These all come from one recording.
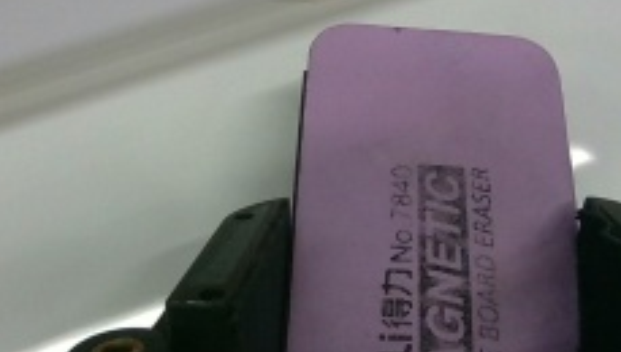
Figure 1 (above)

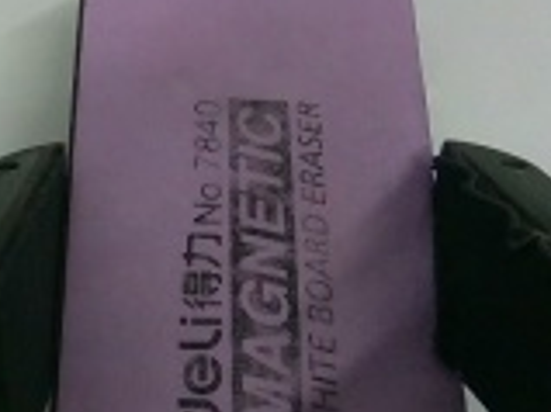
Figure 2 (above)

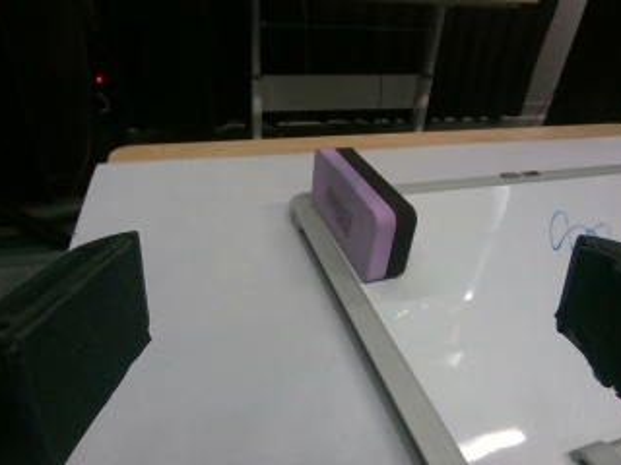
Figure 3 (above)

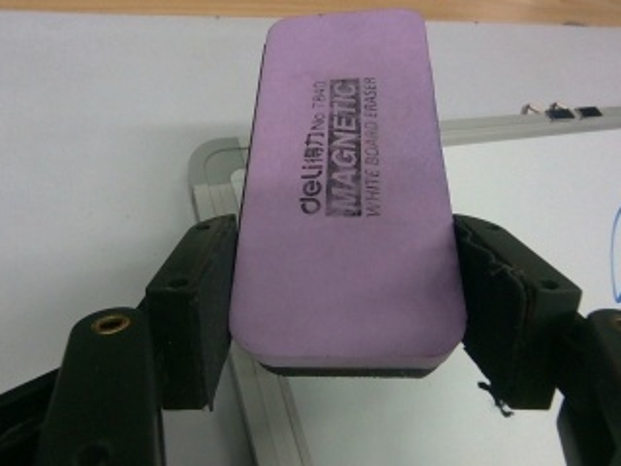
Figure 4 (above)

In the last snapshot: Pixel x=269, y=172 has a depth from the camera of 10.7 cm.
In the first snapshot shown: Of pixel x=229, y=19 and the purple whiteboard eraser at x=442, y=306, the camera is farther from pixel x=229, y=19.
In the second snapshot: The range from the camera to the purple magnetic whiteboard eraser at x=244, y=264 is 8.8 cm.
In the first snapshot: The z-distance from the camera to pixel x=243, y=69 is 15.4 cm.
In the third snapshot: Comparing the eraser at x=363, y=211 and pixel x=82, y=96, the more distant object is pixel x=82, y=96.
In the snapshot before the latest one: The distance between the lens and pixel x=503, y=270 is 29.0 cm.
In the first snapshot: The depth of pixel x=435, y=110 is 10.0 cm.
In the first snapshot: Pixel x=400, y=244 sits 8.8 cm from the camera.
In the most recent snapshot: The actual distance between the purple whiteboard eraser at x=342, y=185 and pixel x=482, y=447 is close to 11.4 cm.
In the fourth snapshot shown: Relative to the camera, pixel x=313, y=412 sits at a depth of 14.3 cm.
